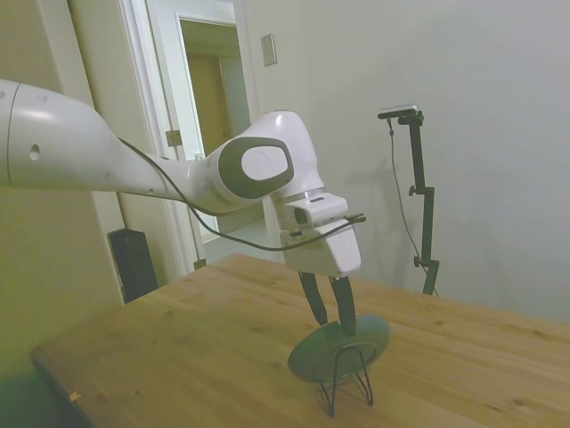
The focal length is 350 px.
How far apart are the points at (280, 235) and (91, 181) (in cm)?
32.0
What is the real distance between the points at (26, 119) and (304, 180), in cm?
33.4
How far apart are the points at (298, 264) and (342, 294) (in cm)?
10.5
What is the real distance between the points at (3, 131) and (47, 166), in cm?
4.6
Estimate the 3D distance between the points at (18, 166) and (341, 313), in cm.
42.5
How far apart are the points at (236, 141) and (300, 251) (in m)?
0.21
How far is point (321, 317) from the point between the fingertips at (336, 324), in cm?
4.1
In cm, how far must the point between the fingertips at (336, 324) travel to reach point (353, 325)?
4.8
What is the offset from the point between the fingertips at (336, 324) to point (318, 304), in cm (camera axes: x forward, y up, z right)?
3.6, 2.2, -2.5
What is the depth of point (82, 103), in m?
0.38
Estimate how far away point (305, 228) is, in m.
0.50
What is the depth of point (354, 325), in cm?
51.8
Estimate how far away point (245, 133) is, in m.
0.49
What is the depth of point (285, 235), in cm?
60.6
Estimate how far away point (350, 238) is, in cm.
47.2
